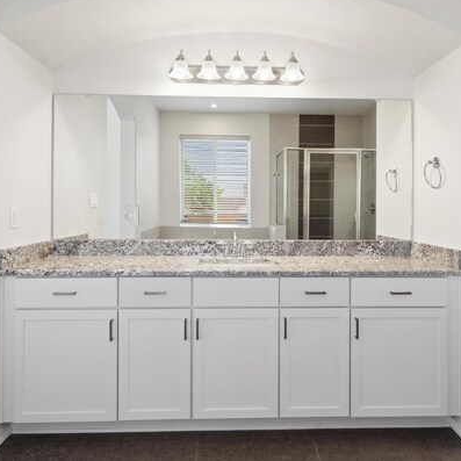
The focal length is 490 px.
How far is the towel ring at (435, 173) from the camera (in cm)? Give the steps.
Edges: (435, 156), (435, 190)
Real span: about 19.3 cm
Apparent span = 190 - 156 = 34 px
Distance from the camera = focal length * real span / apparent span = 490 * 19.3 / 34 = 278.1 cm
